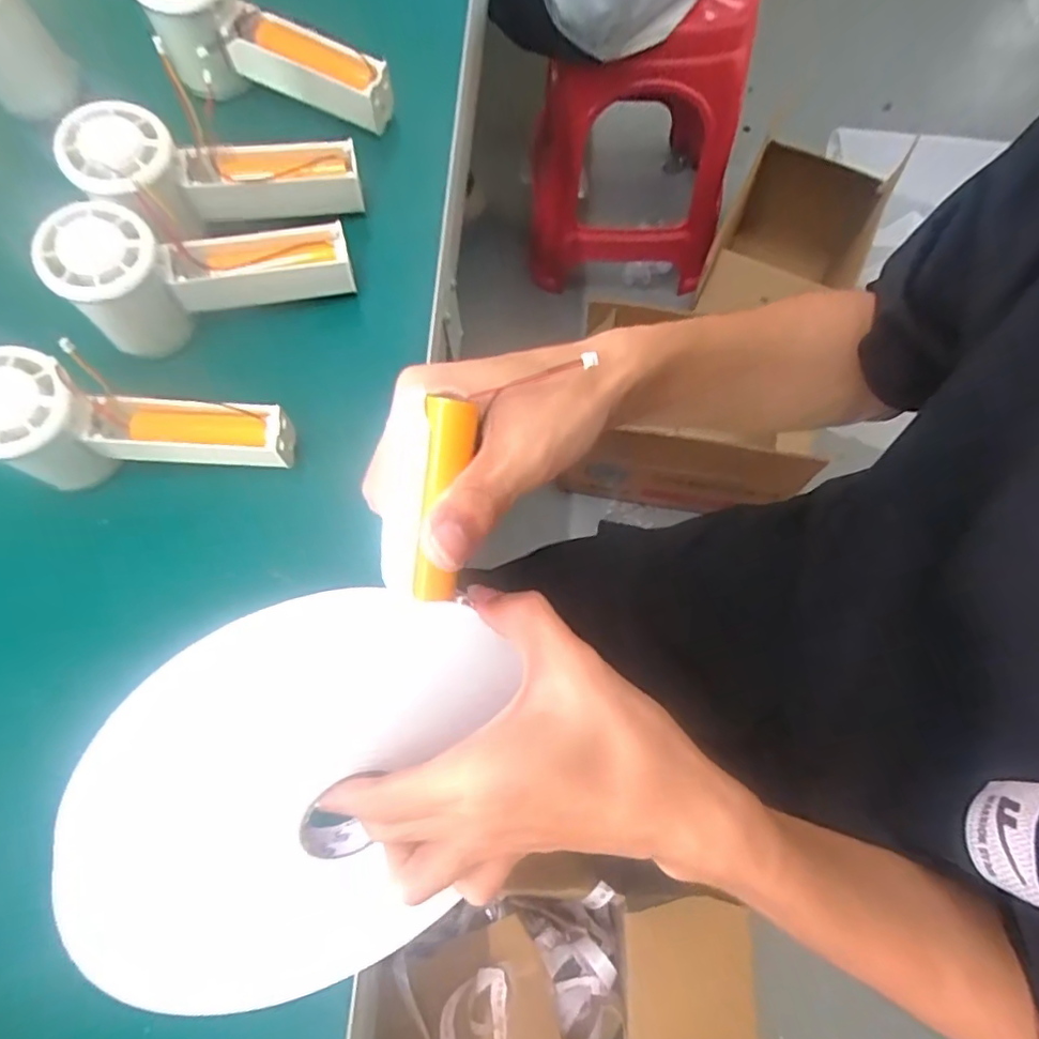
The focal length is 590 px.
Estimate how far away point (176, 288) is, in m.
0.32
